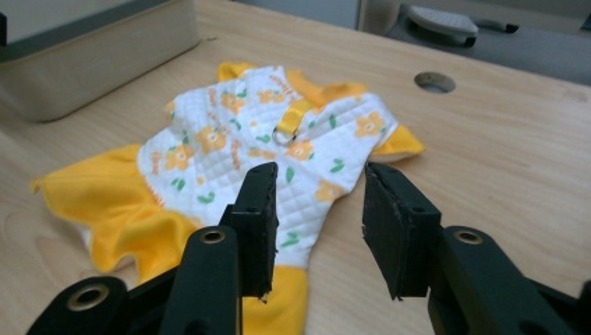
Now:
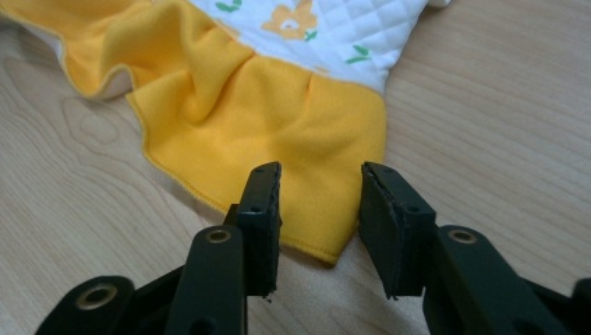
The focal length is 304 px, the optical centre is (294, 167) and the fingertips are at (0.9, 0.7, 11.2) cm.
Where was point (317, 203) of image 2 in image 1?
out of view
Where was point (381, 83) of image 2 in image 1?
[305, 260]
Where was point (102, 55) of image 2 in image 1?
[117, 243]
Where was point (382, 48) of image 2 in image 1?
[305, 233]
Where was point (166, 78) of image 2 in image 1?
[161, 265]
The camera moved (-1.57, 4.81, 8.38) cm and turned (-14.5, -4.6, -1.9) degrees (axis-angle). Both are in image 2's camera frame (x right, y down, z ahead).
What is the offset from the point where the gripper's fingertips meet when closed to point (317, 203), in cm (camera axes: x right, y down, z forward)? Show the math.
In image 1: out of view, so can't triangulate
Depth ≈ 9.5 cm
Right of the camera = (x - centre x) · depth / focal length = (317 - 294) · 9.5 / 304 = 0.7 cm
Down from the camera = (y - centre y) · depth / focal length = (203 - 167) · 9.5 / 304 = 1.1 cm
From the fingertips = (right, down, depth) - fingertips = (0.7, 1.1, 9.5) - (0.9, 0.7, 11.2) = (-0.2, 0.4, -1.7) cm
If I closed now, would that point be between the fingertips? yes
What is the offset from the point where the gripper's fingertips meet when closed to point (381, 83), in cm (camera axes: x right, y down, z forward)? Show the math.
In image 1: (305, 260)
Lens distortion: small
Without the rotation = (305, 260) rotated by (14.5, 4.6, 1.9) degrees = (327, 181)
Shift in y = 181 - 83 = 98 px
Pixels from centre = 181 - 167 = 14 px
Depth = (focal length · move down - pixels from centre · move ahead) / shift = (304 · 4.81 - 14 · 8.38) / 98 = (1462.24 - 117.32) / 98 = 1344.92 / 98 = 13.7 cm
Right of the camera = (x - centre x) · depth / focal length = (381 - 294) · 13.7 / 304 = 3.9 cm
Down from the camera = (y - centre y) · depth / focal length = (83 - 167) · 13.7 / 304 = -3.8 cm
From the fingertips = (right, down, depth) - fingertips = (3.9, -3.8, 13.7) - (0.9, 0.7, 11.2) = (3.0, -4.5, 2.5) cm
If I closed now, would that point be between the fingertips? no
